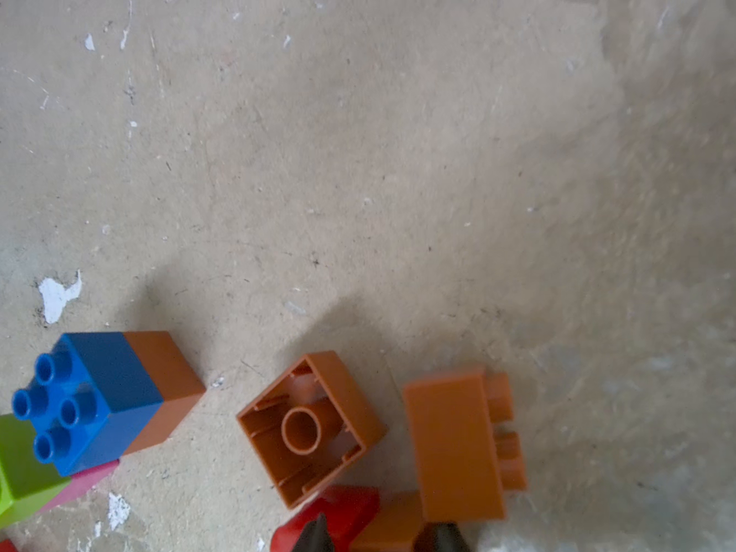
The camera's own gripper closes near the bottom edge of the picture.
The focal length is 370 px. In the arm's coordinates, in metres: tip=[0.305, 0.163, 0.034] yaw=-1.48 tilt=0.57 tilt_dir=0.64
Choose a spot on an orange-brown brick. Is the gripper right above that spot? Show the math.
Orange-brown brick: at (389, 545)
Spot straight below the gripper: (380, 541)
Error right in the image ≈ 0.003 m
Error up in the image ≈ 0.001 m
Image right, in the arm's axes = (cos(yaw), sin(yaw)) = (cos(-1.48), sin(-1.48)) = (0.091, -0.996)
Image up, in the arm's axes = (-sin(yaw), cos(yaw)) = (0.996, 0.091)
Move = error right × image right + error up × image up = 0.003 × (0.091, -0.996) + 0.001 × (0.996, 0.091) = (0.001, -0.003) m
New position = tip + move = (0.305, 0.163) + (0.001, -0.003) = (0.306, 0.160) m
Length of the move = √(0.001² + (-0.003)²) = 0.003 m
Lined up (within 0.02 m)? 0.003 < 0.02, so yes
